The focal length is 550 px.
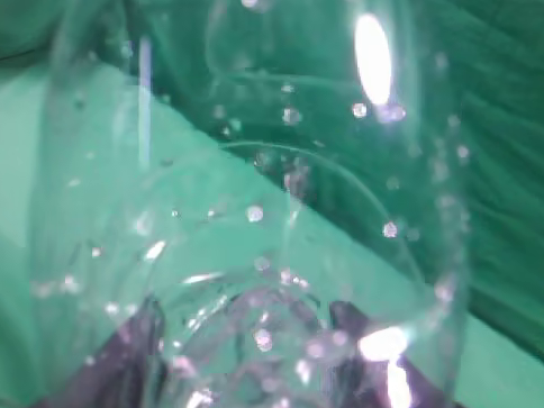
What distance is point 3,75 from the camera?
65.0cm

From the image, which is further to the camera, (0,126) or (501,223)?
(0,126)

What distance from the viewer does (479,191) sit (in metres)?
0.47

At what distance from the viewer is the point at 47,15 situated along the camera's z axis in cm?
62.5

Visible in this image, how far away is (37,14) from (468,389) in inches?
22.84

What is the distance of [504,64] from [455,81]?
0.04 m

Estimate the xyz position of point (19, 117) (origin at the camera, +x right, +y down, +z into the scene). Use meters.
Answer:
(-0.280, -0.096, 0.599)

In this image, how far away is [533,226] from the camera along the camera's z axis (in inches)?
17.99

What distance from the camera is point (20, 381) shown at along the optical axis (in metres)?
0.39

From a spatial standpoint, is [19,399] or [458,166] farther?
[458,166]

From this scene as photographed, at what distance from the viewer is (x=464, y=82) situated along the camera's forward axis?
0.44 meters

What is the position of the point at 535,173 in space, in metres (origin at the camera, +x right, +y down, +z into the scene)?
(0.203, -0.024, 0.437)

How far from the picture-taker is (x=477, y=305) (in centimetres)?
51.9

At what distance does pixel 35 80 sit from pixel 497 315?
1.854 feet

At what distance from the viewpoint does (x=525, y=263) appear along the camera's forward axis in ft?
1.56

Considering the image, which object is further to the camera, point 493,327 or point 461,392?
point 493,327

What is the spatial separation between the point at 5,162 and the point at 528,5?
481 millimetres
